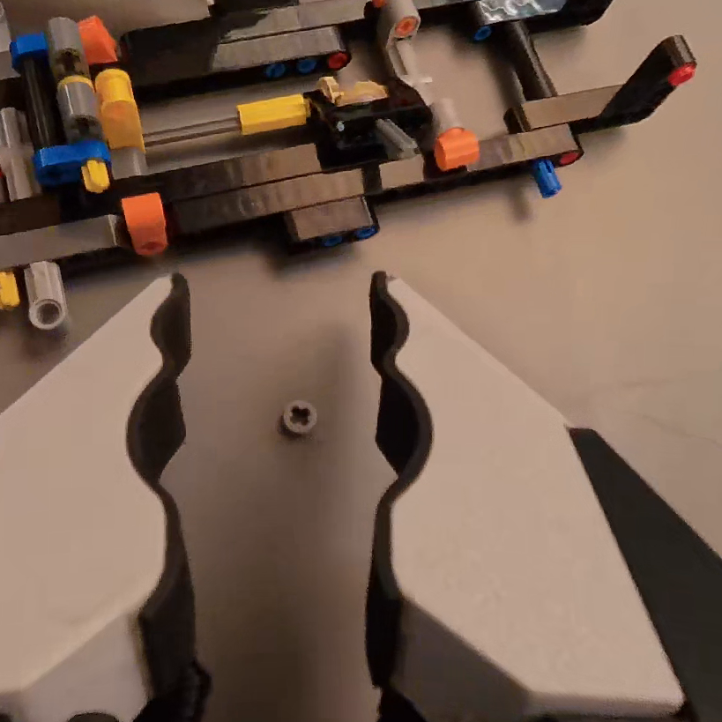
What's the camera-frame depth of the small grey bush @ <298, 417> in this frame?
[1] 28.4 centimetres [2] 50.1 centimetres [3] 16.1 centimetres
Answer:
[3] 16.1 centimetres
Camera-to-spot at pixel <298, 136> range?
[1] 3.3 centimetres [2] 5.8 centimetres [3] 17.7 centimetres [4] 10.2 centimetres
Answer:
[3] 17.7 centimetres
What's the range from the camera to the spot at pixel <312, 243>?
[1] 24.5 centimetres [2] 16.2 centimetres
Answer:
[2] 16.2 centimetres
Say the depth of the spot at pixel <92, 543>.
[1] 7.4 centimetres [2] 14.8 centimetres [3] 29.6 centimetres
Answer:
[1] 7.4 centimetres
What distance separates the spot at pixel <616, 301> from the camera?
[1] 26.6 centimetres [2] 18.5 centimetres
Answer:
[2] 18.5 centimetres
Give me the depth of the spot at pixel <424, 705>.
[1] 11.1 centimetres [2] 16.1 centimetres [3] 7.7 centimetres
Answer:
[3] 7.7 centimetres
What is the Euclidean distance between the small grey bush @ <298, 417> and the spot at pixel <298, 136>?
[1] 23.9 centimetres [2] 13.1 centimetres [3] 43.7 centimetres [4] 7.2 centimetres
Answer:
[4] 7.2 centimetres
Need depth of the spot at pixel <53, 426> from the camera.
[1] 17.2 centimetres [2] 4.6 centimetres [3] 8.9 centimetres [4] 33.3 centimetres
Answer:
[3] 8.9 centimetres
